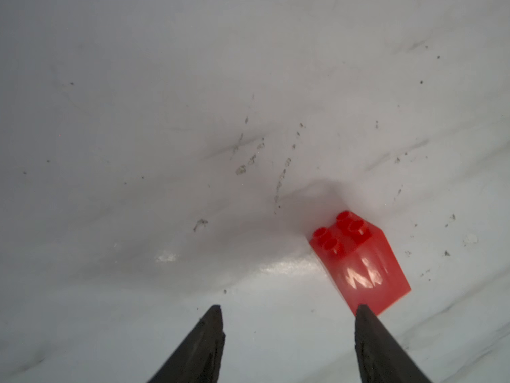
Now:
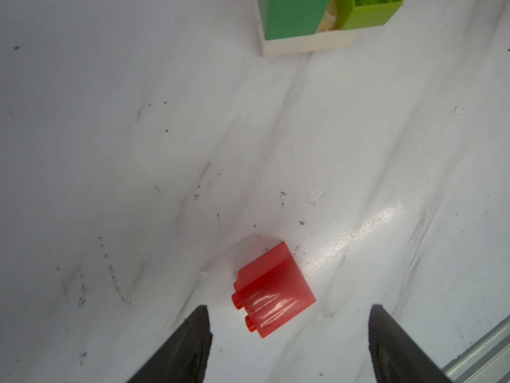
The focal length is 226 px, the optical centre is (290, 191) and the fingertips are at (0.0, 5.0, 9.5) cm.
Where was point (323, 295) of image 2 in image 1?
[414, 326]
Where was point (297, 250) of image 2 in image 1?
[426, 273]
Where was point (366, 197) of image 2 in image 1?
[497, 272]
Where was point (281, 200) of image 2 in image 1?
[447, 221]
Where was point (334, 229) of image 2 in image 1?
[460, 278]
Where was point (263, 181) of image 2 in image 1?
[448, 192]
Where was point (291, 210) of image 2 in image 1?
[447, 236]
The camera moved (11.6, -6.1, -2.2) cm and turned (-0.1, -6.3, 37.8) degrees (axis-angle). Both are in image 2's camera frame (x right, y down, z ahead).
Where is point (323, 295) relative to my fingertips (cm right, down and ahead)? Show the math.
In image 1: (414, 326)
Lens distortion: small
With the camera's turn undone = (414, 326) rotated by (0.1, 6.3, -37.8) degrees = (511, 216)
Disparity in x = 511 − 323 = 188 px
Pixels from centre = 511 − 290 = 221 px
Depth = (focal length × move right − pixels from centre × move ahead) ÷ disparity = (226 × 11.6 − 221 × (-2.2)) ÷ 188 = (2621.6 − (-486.2)) ÷ 188 = 3107.8 ÷ 188 = 16.5 cm
Right of the camera ≈ 2.4 cm
Down from the camera ≈ 7.1 cm
From the fingertips = (right, down, depth) − fingertips = (2.4, 7.1, 16.5) − (0.0, 5.0, 9.5) = (2.4, 2.1, 7.0) cm
Between the fingers? no
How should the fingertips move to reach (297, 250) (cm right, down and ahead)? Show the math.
In image 1: (426, 273)
Lens distortion: small
With the camera's turn undone = (426, 273) rotated by (0.1, 6.3, -37.8) degrees = (485, 162)
Disparity in x = 485 − 297 = 188 px
Pixels from centre = 485 − 290 = 195 px
Depth = (focal length × move right − pixels from centre × move ahead) ÷ disparity = (226 × 11.6 − 195 × (-2.2)) ÷ 188 = (2621.6 − (-429)) ÷ 188 = 3050.6 ÷ 188 = 16.2 cm
Right of the camera ≈ 0.5 cm
Down from the camera ≈ 4.0 cm
From the fingertips = (right, down, depth) − fingertips = (0.5, 4.0, 16.2) − (0.0, 5.0, 9.5) = (0.5, -1.0, 6.7) cm
Between the fingers? no
